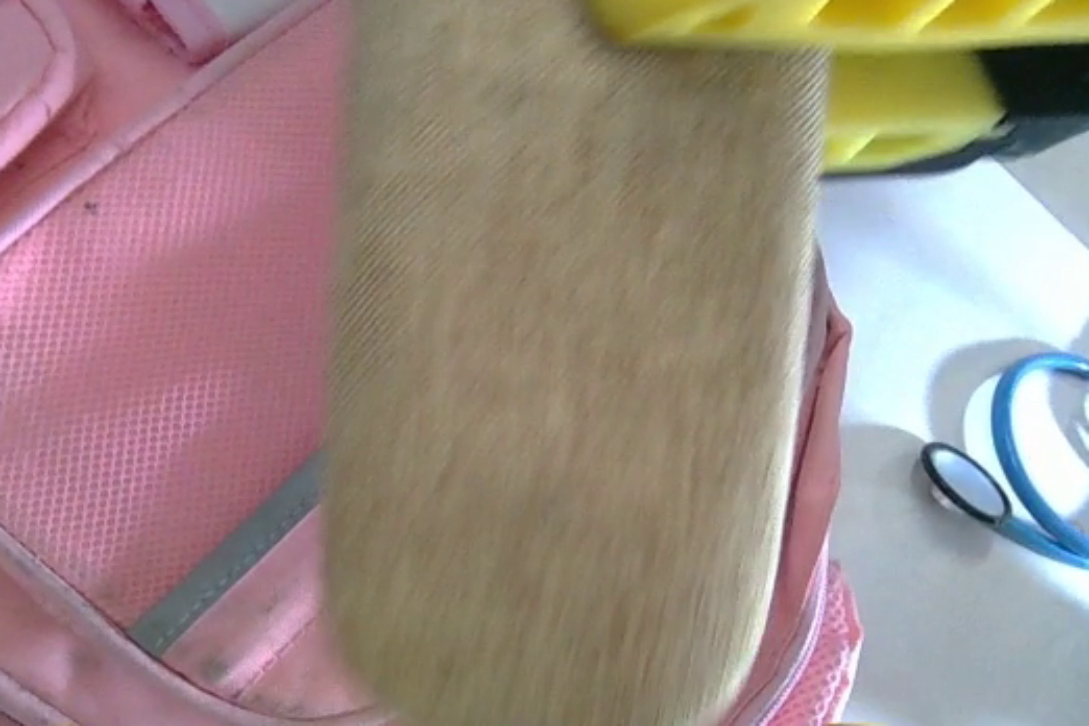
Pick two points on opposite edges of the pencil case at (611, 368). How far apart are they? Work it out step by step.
True size ≈ 5.2 cm
Endpoints: (330, 348), (802, 382)
Apparent size = √((802 − 330)² + (382 − 348)²) = 473 px
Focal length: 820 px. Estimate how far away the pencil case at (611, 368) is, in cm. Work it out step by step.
Depth = focal length × true size / apparent size = 820 × 5.2 / 473 = 9.0 cm
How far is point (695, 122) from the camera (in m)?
0.088
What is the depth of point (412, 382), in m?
0.087
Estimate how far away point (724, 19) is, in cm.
8.3
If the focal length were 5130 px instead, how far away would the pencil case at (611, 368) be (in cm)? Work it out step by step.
Depth = focal length × true size / apparent size = 5130 × 5.2 / 473 = 56.4 cm
